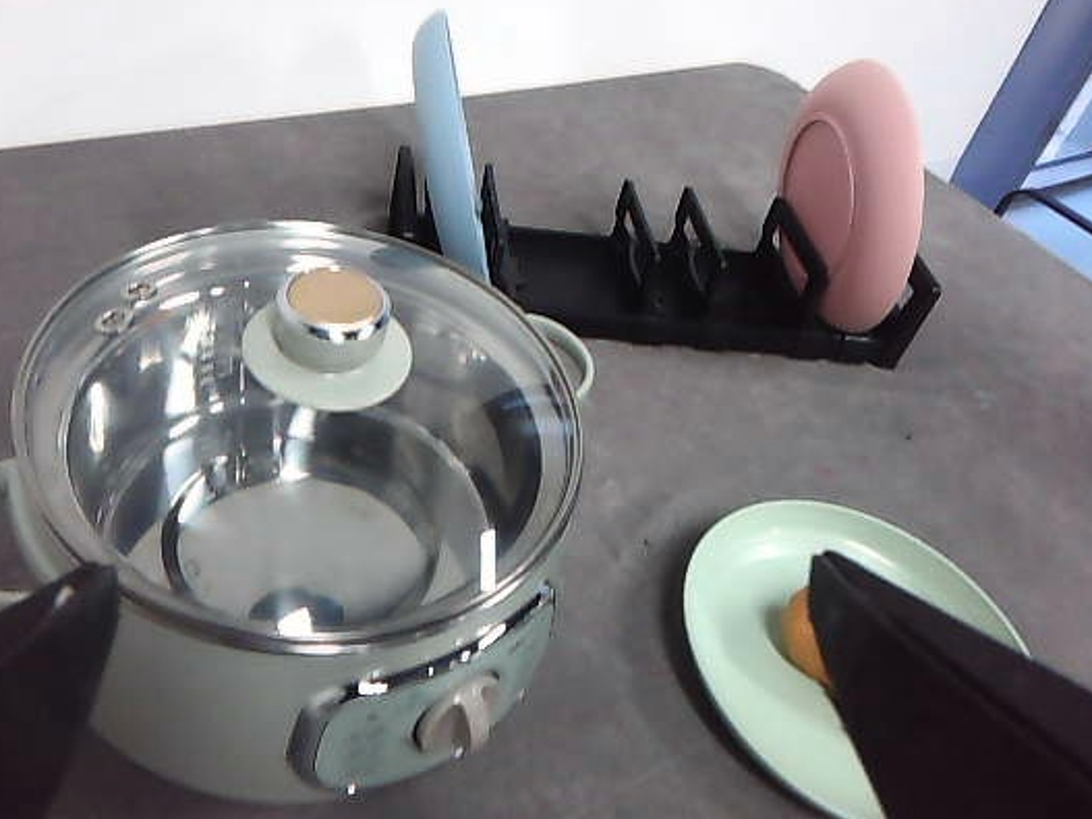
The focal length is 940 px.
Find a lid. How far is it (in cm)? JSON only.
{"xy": [309, 434], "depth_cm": 51.7}
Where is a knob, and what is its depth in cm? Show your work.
Position in the image: (456, 724)
Edges: (425, 752), (499, 691)
Apparent size = √((499 - 425)² + (752 - 691)²) = 96 px
True size ≈ 3.7 cm
Distance from the camera = focal length × true size / apparent size = 940 × 3.7 / 96 = 36.2 cm
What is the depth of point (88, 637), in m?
0.106
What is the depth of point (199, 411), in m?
0.475
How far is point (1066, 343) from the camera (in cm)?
83.6
